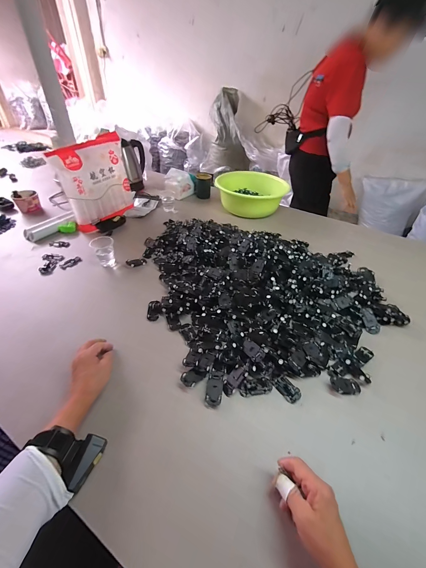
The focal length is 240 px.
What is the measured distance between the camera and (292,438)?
431mm

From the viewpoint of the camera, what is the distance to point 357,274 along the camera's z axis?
766 millimetres

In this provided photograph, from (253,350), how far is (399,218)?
249.1 centimetres

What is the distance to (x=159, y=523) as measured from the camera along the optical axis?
367 millimetres

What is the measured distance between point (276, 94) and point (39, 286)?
8.578ft

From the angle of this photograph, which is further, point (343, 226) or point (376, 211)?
point (376, 211)

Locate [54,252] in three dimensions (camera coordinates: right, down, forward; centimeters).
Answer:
(-52.4, -10.4, 79.5)

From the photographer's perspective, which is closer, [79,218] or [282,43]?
[79,218]

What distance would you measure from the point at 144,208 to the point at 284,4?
222.4cm

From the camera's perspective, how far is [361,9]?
1706 mm

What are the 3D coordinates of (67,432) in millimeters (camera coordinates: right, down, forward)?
(-223, 226, 368)

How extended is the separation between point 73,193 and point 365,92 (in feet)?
7.558

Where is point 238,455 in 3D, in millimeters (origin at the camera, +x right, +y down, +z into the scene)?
(44, 295, 414)

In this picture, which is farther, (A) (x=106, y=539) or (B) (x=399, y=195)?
(B) (x=399, y=195)

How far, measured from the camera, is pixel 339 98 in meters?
1.172

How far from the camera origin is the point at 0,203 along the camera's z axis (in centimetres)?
100.7

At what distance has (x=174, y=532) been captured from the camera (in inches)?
14.37

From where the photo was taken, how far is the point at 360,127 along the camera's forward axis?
2.035 meters

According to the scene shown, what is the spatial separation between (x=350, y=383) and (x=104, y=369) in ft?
1.626

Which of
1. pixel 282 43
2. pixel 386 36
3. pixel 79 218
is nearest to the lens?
pixel 79 218

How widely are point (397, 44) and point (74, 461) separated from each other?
181.9 centimetres

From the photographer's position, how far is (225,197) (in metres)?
1.059

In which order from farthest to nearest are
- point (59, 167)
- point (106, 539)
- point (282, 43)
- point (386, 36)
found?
point (282, 43) → point (386, 36) → point (59, 167) → point (106, 539)
